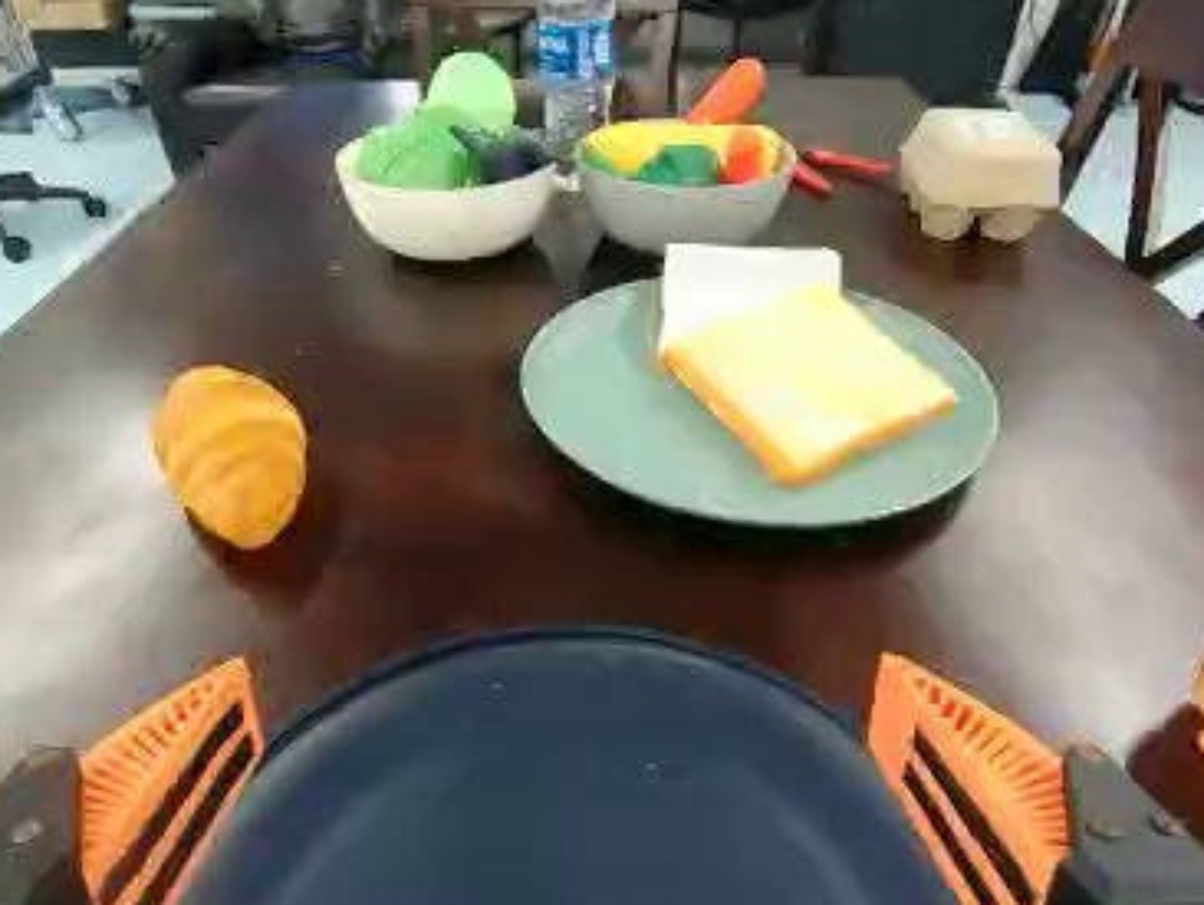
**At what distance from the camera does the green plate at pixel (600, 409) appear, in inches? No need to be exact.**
Close to 17in.

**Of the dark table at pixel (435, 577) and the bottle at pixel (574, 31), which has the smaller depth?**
Closer: the dark table

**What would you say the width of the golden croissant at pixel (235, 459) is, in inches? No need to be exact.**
Just about 3in.

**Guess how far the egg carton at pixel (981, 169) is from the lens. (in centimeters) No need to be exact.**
I'd say 59cm.

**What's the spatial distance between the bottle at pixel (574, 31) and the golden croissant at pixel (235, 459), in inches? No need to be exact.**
Approximately 19in.

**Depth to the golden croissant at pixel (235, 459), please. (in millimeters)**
Around 358mm.

